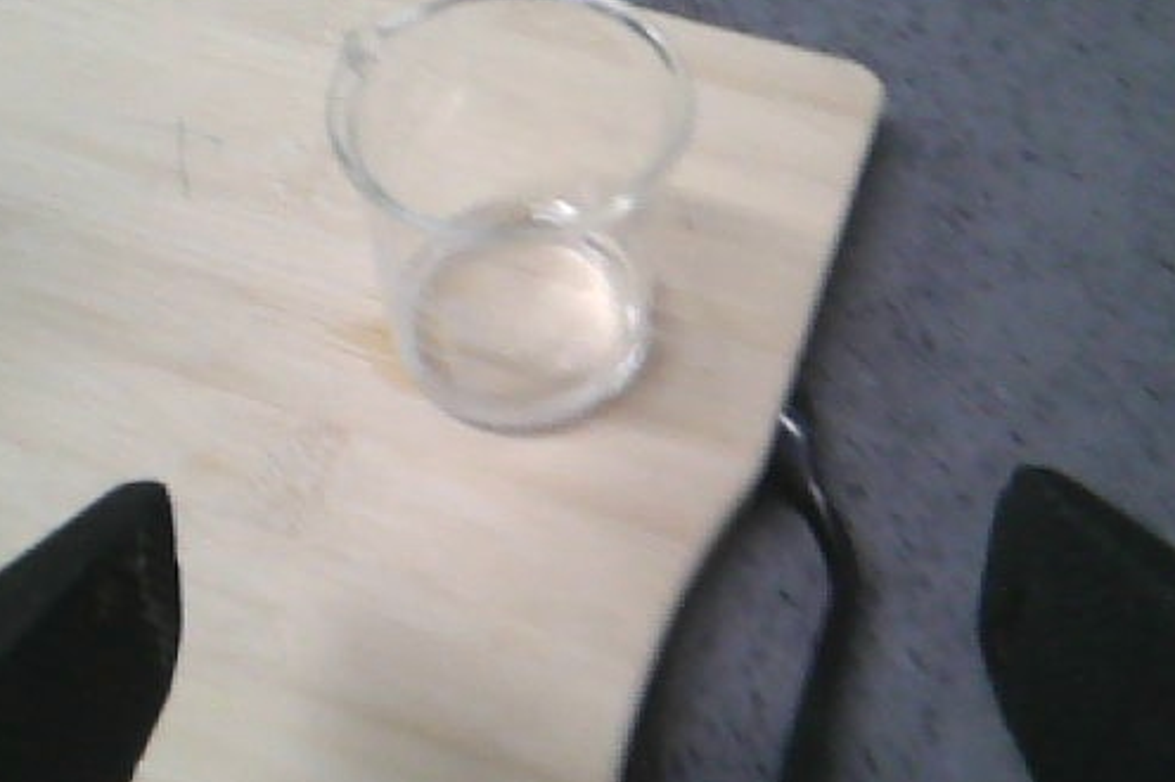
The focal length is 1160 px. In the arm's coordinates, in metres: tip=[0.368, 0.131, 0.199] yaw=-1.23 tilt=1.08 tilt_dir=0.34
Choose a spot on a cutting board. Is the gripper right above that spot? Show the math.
Cutting board: at (103, 280)
Going straight down, the gripper lands at: (607, 755)
Gap right in the picture ≈ -0.088 m
Gap up in the picture ≈ 0.081 m
Picture right, in the arm's axes = (cos(yaw), sin(yaw)) = (cos(-1.23), sin(-1.23)) = (0.334, -0.942)
Picture up, in the arm's axes = (-sin(yaw), cos(yaw)) = (0.942, 0.334)
Move = gap right × picture right + gap up × picture up = -0.088 × (0.334, -0.942) + 0.081 × (0.942, 0.334) = (0.047, 0.110) m
Goal = tip + move = (0.368, 0.131) + (0.047, 0.110) = (0.415, 0.241) m
Distance to move = √(0.047² + 0.110²) = 0.120 m
Lined up (within 0.02 m)? 0.120 ≥ 0.02, so no
